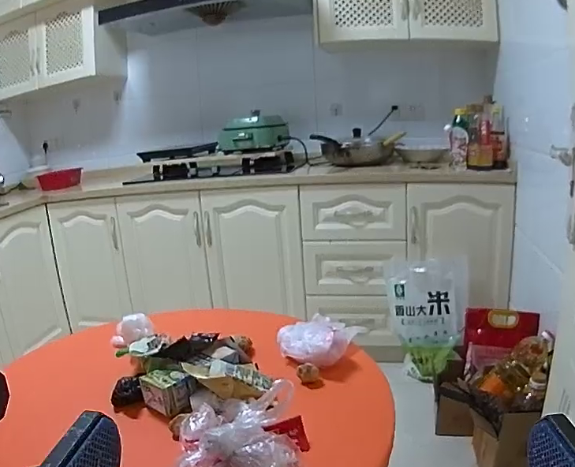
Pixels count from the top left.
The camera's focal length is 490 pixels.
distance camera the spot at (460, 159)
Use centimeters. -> Somewhere near 168.1 cm.
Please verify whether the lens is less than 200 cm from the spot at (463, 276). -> yes
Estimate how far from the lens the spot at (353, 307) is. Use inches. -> The spot at (353, 307) sits about 70.9 in away.
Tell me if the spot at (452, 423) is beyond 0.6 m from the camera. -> yes
